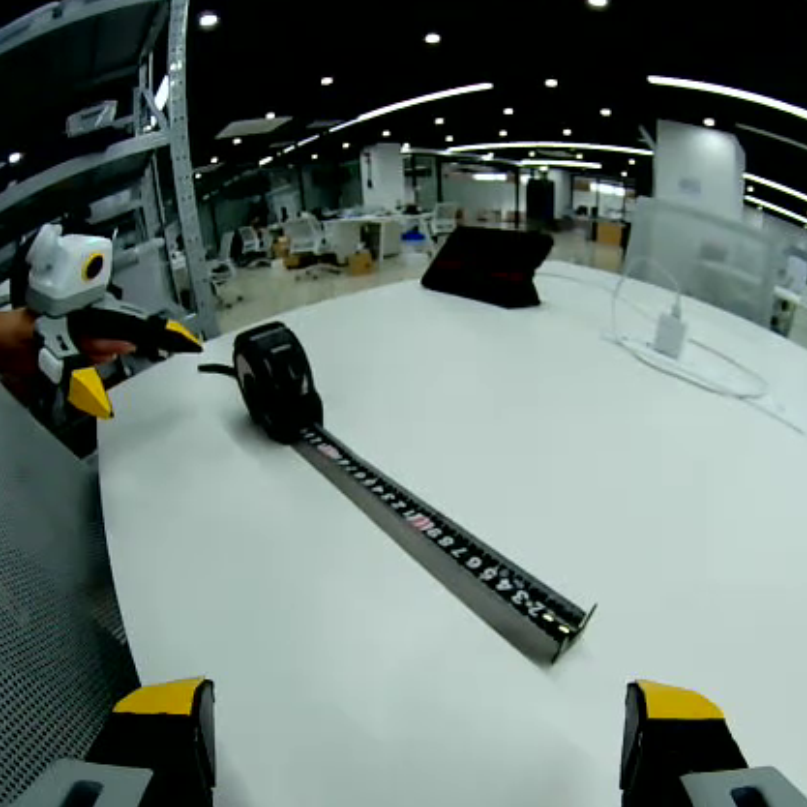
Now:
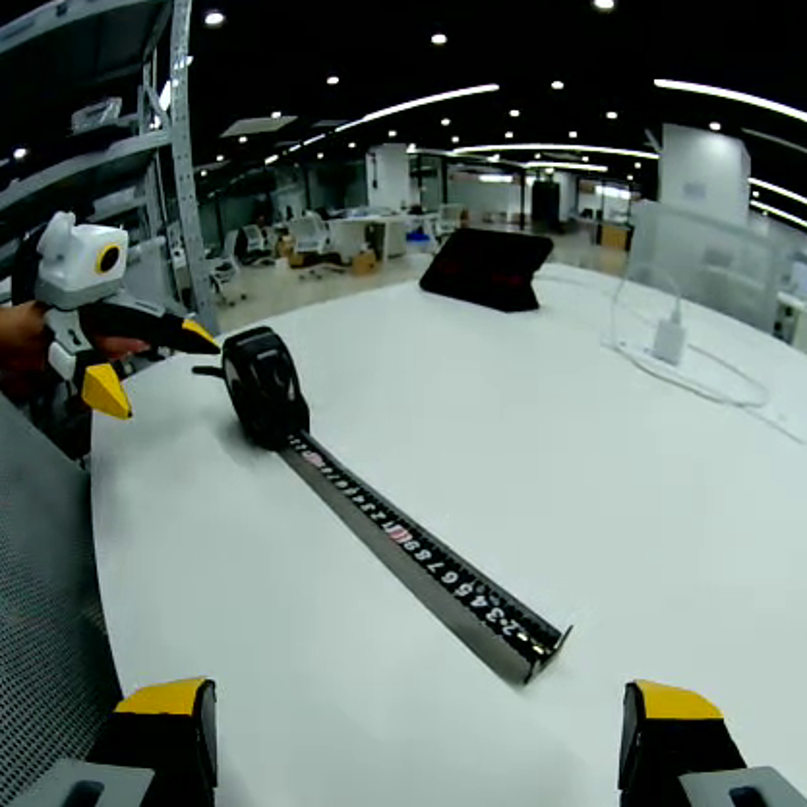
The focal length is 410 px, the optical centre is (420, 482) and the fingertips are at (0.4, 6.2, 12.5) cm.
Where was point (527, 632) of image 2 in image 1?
[552, 612]
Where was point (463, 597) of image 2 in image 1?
[488, 580]
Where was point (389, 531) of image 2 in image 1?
[411, 519]
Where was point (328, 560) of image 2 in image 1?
[339, 552]
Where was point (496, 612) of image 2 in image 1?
[521, 594]
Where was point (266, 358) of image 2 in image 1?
[279, 353]
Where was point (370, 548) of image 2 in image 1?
[391, 537]
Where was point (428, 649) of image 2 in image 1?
[437, 643]
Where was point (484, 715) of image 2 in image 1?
[487, 711]
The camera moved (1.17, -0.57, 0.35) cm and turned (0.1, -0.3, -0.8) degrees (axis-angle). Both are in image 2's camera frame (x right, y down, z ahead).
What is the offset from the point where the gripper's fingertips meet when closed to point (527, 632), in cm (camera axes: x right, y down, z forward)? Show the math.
Match in image 1: (552, 612)
Lens distortion: too large to triangulate
Estimated depth ≈ 16.0 cm
Right of the camera ≈ 4.5 cm
Down from the camera ≈ 6.3 cm
From the fingertips = (right, down, depth) - fingertips = (4.5, 6.3, 16.0) - (0.4, 6.2, 12.5) = (4.1, 0.1, 3.5) cm
If I closed now, would that point be between the fingertips? no
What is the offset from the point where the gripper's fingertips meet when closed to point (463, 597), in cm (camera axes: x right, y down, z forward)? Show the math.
Match in image 1: (488, 580)
Lens distortion: small
Corrected for the turn = (488, 580) rotated by (-0.1, 0.3, 0.8) degrees = (489, 582)
Disparity in x = 489 - 463 = 26 px
Pixels from centre = 489 - 420 = 69 px
Depth = (focal length × move right - pixels from centre × move ahead) / disparity = (410 × 1.17 - 69 × 0.35) / 26 = (479.7 - 24.15) / 26 = 455.55 / 26 = 17.5 cm
Right of the camera = (x - centre x) × depth / focal length = (463 - 420) × 17.5 / 410 = 1.8 cm
Down from the camera = (y - centre y) × depth / focal length = (597 - 482) × 17.5 / 410 = 4.9 cm
From the fingertips = (right, down, depth) - fingertips = (1.8, 4.9, 17.5) - (0.4, 6.2, 12.5) = (1.4, -1.3, 5.0) cm
If I closed now, would that point be between the fingertips? no
